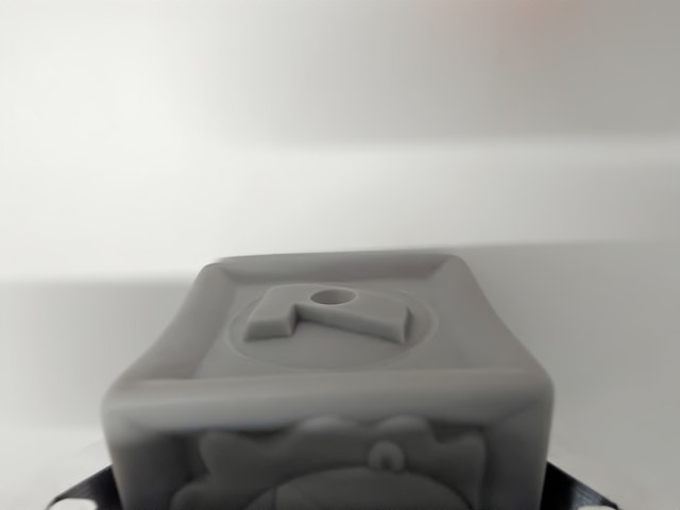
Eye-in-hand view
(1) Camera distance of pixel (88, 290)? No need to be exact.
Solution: around 12 centimeters
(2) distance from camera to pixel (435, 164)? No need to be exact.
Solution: around 11 centimeters
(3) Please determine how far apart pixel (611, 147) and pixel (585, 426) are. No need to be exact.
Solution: around 6 centimeters
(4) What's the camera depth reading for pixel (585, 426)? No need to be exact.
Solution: around 13 centimeters
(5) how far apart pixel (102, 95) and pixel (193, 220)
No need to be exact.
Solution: around 3 centimeters
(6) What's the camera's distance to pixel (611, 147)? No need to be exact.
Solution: around 11 centimeters
